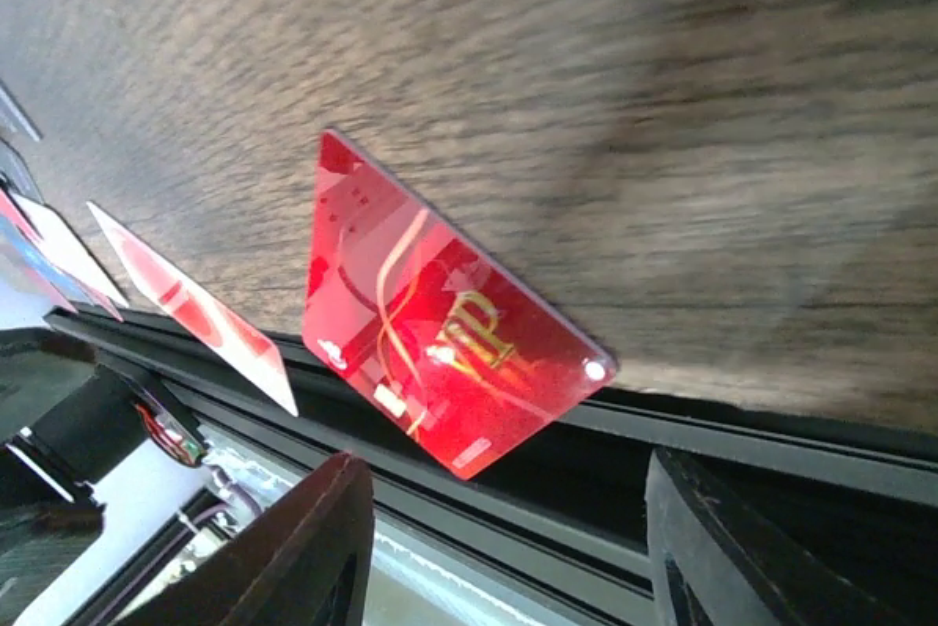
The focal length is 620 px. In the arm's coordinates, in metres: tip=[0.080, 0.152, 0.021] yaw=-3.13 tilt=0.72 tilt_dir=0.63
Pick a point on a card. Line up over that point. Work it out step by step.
Card: at (445, 342)
Spot straight below the gripper: (559, 422)
Offset right in the picture ≈ -0.024 m
Offset up in the picture ≈ 0.004 m
Picture right, in the arm's axes = (cos(yaw), sin(yaw)) = (cos(-3.13), sin(-3.13)) = (-1.000, -0.012)
Picture up, in the arm's axes = (-sin(yaw), cos(yaw)) = (0.012, -1.000)
Move = offset right × picture right + offset up × picture up = -0.024 × (-1.000, -0.012) + 0.004 × (0.012, -1.000) = (0.024, -0.004) m
New position = tip + move = (0.080, 0.152) + (0.024, -0.004) = (0.104, 0.148) m
Length of the move = √(0.024² + (-0.004)²) = 0.024 m
Lined up before the move (within 0.02 m)? 0.024 ≥ 0.02, so no
